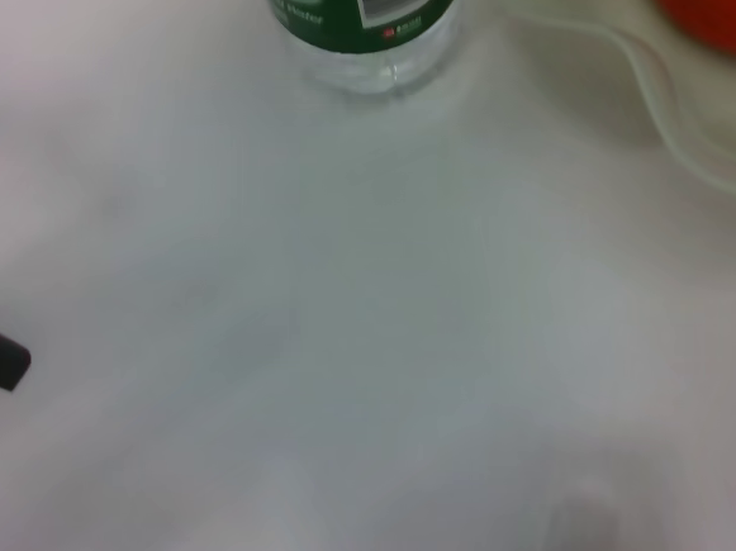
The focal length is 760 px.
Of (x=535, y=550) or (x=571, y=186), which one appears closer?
(x=535, y=550)

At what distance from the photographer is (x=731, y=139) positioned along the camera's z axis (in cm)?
22.6

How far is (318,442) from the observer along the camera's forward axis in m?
0.22

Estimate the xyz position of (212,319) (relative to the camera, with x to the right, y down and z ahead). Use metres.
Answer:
(-0.047, 0.013, 0.233)

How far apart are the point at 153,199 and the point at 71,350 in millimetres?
54

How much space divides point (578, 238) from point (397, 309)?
0.187 feet

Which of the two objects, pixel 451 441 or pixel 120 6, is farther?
pixel 120 6

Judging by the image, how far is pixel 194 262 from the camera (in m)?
0.24

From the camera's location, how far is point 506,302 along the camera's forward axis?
0.733 feet

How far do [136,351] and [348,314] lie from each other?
66 millimetres

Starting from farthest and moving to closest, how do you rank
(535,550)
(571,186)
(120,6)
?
(120,6) > (571,186) > (535,550)

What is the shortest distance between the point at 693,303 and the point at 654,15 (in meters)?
0.09

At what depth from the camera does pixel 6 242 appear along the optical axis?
0.25 metres

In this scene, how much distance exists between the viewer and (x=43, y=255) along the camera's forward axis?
9.72 inches

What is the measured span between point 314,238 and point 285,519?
83 millimetres

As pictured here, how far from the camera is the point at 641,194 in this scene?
0.23 m

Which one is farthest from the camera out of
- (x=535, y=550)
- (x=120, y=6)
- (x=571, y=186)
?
(x=120, y=6)

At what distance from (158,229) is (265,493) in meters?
0.09

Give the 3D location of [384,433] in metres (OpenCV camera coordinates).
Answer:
(0.005, 0.045, 0.216)

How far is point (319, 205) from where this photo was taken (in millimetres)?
240

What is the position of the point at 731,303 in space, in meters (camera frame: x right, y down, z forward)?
(0.101, 0.008, 0.215)

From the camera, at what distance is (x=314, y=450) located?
0.710ft
